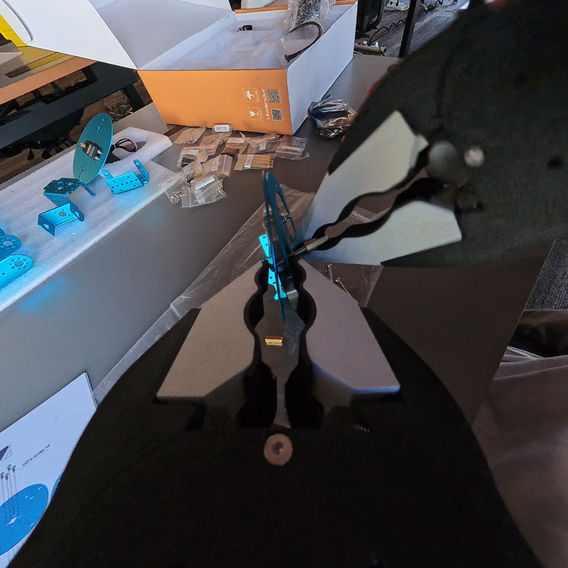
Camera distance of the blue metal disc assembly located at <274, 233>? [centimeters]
I'd estimate 14.3 centimetres.

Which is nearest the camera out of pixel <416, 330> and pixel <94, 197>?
Pixel <416, 330>, it seems.

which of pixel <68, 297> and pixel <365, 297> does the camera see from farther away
Pixel <68, 297> is further away.

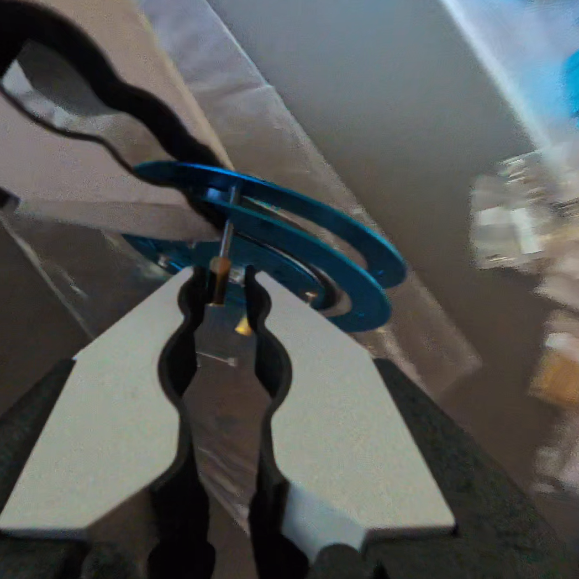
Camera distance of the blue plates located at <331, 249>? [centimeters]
I'd estimate 14.3 centimetres.

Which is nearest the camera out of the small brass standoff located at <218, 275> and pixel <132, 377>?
Pixel <132, 377>, it seems.

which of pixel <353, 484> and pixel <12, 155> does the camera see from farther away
Pixel <12, 155> is further away.

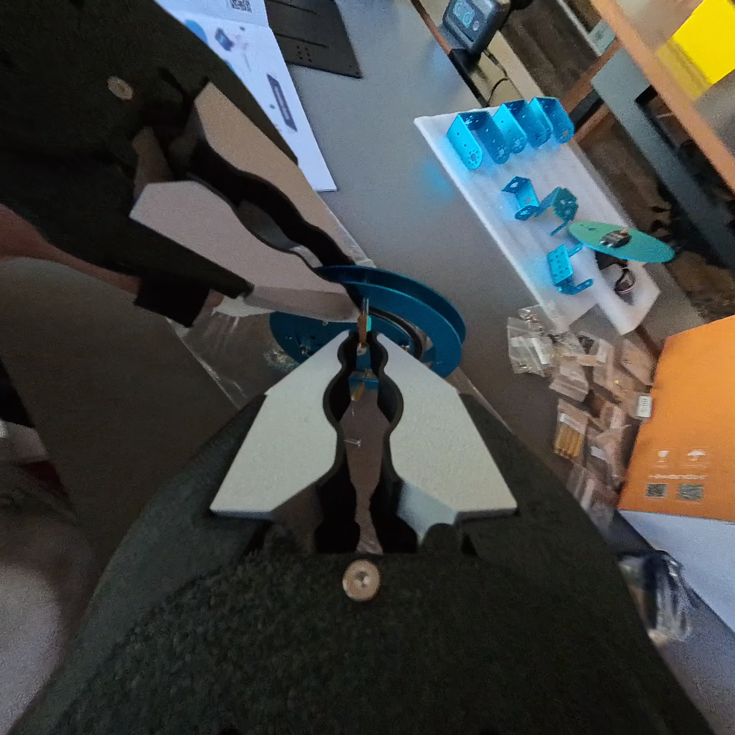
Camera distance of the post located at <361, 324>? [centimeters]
I'd estimate 14.4 centimetres.

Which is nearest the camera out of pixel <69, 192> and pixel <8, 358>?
Pixel <69, 192>, it seems.

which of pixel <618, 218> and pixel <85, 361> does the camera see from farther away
Pixel <618, 218> is further away.

